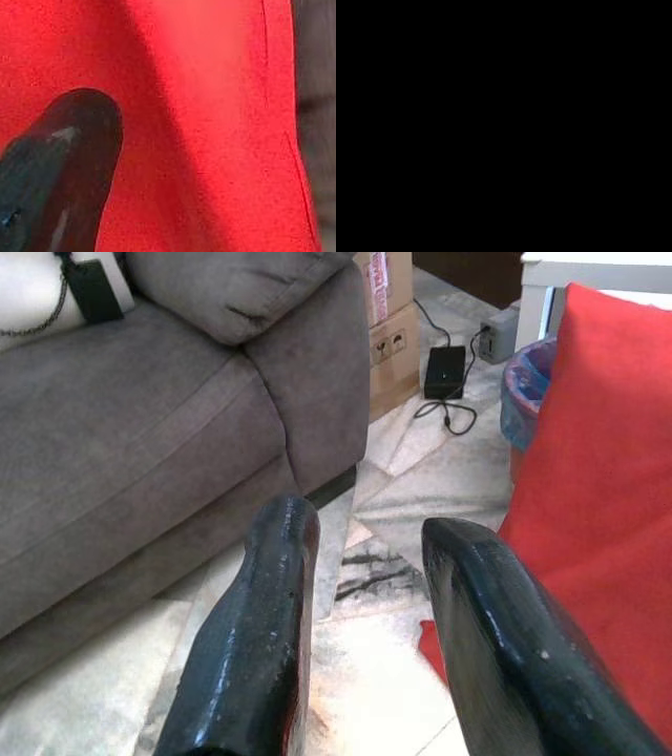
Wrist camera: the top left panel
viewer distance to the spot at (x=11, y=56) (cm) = 14.2
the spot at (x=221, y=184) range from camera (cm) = 11.6
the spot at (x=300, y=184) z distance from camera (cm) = 12.7
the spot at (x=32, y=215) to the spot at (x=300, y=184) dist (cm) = 7.9
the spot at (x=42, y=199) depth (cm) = 6.7
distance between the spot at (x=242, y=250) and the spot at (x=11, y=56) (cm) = 7.8
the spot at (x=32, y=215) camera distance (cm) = 6.5
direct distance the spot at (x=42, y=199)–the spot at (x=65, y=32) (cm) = 7.3
